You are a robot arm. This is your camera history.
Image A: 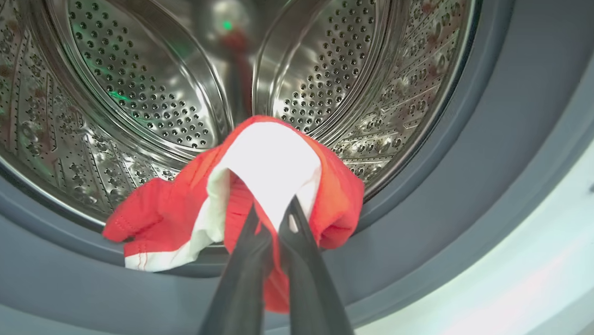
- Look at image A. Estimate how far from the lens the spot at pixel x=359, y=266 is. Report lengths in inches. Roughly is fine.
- Depth: 6 inches.
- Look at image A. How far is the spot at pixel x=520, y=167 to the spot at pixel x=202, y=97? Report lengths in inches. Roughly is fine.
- That's roughly 13 inches.
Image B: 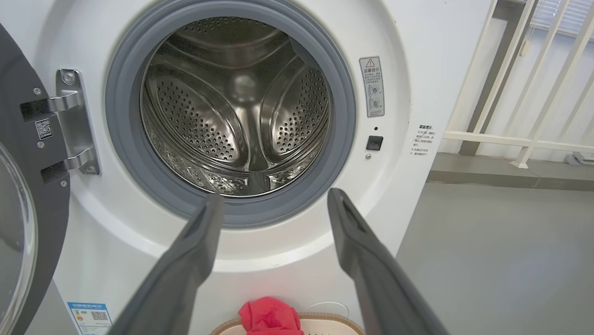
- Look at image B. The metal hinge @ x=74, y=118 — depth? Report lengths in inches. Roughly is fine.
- Looks like 11 inches.
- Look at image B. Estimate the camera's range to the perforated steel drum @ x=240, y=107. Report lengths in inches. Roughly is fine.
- Depth: 25 inches.
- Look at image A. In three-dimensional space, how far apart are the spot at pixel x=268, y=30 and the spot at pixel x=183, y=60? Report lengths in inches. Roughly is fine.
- roughly 5 inches
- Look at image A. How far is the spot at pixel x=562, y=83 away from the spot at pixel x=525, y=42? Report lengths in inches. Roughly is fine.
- 1 inch or so.
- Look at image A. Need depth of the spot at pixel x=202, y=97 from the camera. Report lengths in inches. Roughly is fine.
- It's 14 inches away.
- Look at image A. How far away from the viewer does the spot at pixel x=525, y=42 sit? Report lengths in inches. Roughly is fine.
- 5 inches from the camera.
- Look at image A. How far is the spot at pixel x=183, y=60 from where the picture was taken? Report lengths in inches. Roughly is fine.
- Roughly 13 inches.
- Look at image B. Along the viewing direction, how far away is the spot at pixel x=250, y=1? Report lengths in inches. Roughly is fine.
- I'd say 10 inches.
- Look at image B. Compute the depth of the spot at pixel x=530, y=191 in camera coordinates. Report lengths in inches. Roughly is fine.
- 51 inches, roughly.
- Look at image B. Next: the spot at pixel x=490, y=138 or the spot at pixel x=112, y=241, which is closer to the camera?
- The closer one is the spot at pixel x=112, y=241.
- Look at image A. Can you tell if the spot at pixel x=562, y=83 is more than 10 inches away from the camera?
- no
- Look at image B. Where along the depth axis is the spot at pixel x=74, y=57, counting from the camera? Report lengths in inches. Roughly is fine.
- 10 inches, roughly.
